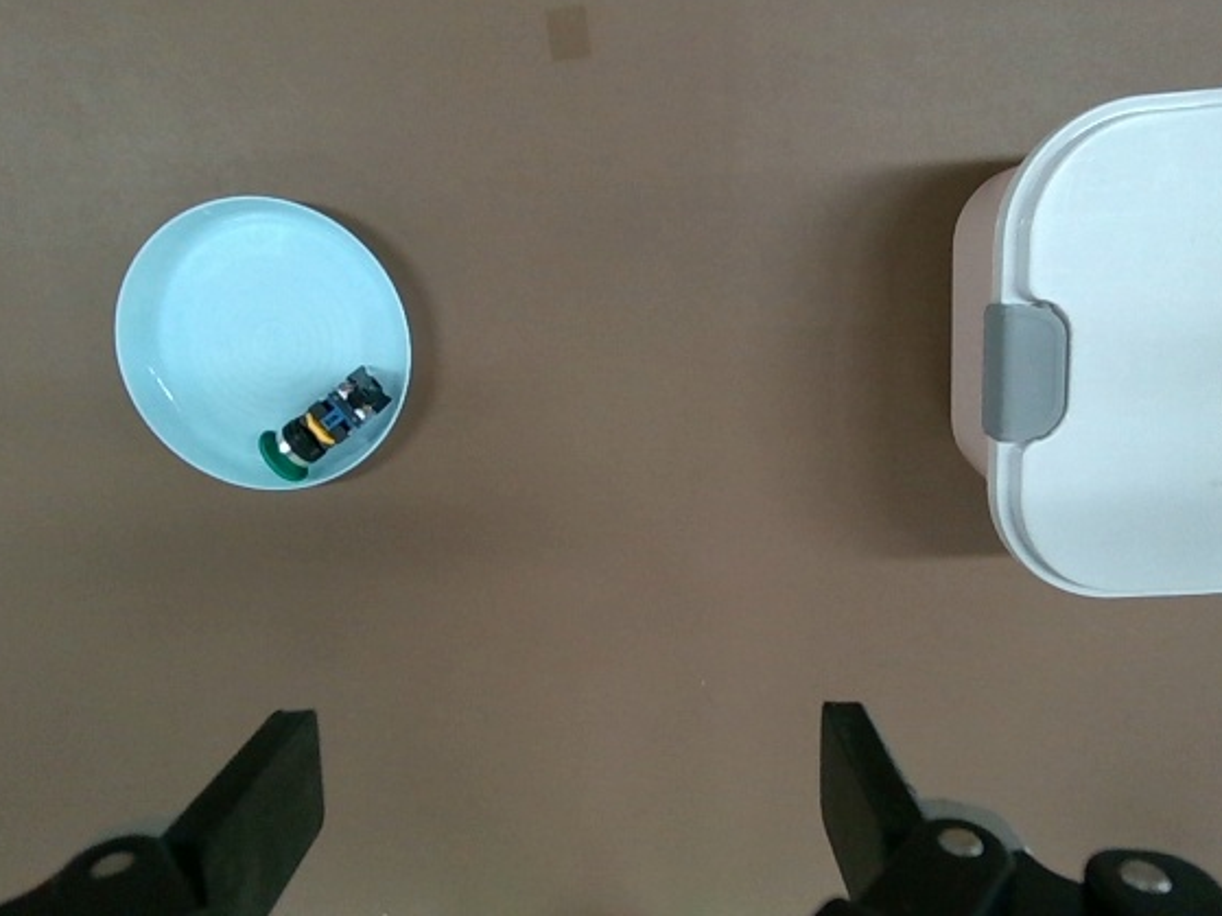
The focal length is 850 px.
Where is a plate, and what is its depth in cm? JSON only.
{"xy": [256, 302], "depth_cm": 53.6}
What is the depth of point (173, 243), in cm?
51.9
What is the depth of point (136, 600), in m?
0.58
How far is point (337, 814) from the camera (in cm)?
61.6
